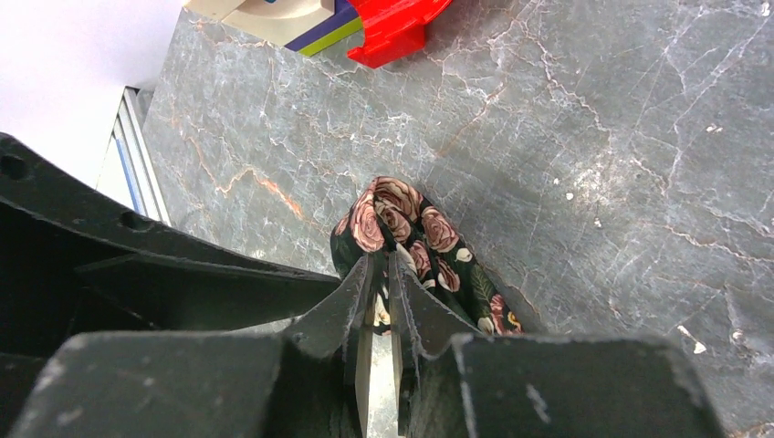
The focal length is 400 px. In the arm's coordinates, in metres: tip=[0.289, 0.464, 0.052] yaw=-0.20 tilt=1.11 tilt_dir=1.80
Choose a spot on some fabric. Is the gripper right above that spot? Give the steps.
Fabric: pixel (393, 221)
Spot straight below the gripper: (387, 264)
Offset right in the image ≈ -0.006 m
Offset up in the image ≈ 0.017 m
Image right, in the arm's axes = (cos(yaw), sin(yaw)) = (cos(-0.20), sin(-0.20)) = (0.980, -0.199)
Image up, in the arm's axes = (-sin(yaw), cos(yaw)) = (0.199, 0.980)
Move = offset right × image right + offset up × image up = -0.006 × (0.980, -0.199) + 0.017 × (0.199, 0.980) = (-0.002, 0.018) m
New position = tip + move = (0.289, 0.464) + (-0.002, 0.018) = (0.287, 0.482) m
Length of the move = √((-0.002)² + 0.018²) = 0.018 m
Lined up (within 0.02 m)? 0.018 < 0.02, so yes
